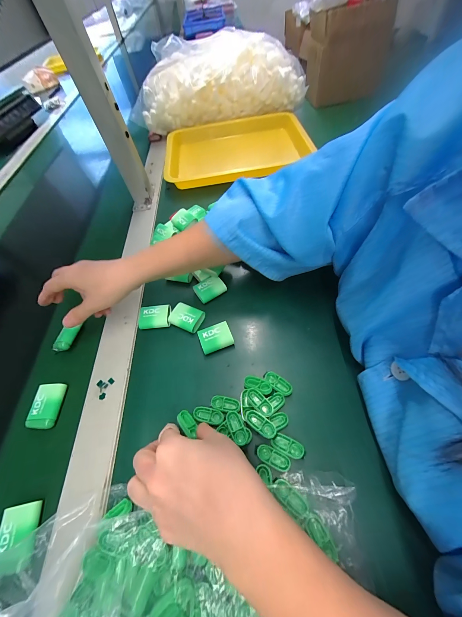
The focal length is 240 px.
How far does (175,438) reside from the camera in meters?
0.199

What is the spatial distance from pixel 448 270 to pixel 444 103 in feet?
0.377

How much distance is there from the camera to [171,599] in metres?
0.185

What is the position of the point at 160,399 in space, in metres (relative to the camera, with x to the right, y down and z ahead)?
(-0.088, 0.114, 0.299)

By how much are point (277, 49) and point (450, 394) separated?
82.5 cm

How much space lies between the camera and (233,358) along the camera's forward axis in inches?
12.20

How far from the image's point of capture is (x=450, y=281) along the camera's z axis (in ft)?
0.631

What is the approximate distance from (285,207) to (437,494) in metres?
0.278

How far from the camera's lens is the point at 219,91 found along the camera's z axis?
0.601 metres

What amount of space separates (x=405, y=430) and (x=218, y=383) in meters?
0.190

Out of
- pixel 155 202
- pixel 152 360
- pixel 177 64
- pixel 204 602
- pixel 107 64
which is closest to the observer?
pixel 204 602

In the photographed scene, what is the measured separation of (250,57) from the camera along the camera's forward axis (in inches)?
22.37

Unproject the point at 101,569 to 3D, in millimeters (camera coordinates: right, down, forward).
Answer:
(-108, 217, 200)

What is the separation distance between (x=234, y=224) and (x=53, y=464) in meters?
0.364

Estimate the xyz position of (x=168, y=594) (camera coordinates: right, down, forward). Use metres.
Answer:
(-0.049, 0.224, 0.188)

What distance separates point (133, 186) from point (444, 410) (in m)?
0.579

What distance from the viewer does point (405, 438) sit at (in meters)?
0.206

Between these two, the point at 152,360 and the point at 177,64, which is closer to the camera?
the point at 152,360

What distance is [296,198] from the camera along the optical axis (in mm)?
257

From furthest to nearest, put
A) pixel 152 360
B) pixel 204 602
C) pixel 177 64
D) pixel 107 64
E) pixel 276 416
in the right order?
pixel 107 64, pixel 177 64, pixel 152 360, pixel 276 416, pixel 204 602

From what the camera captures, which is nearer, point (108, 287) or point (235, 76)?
point (108, 287)

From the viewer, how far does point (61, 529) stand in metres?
0.217

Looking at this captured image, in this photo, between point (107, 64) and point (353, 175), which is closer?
point (353, 175)
